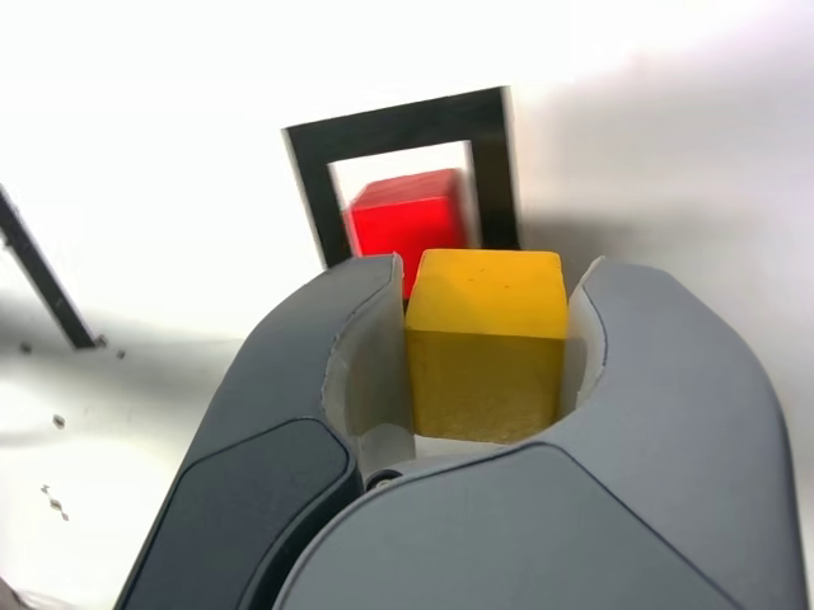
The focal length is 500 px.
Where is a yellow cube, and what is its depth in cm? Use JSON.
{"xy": [476, 333], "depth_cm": 11.7}
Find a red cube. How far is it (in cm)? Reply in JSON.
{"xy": [405, 215], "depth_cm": 18.6}
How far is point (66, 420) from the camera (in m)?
0.359
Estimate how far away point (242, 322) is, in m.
0.280
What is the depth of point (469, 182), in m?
0.215
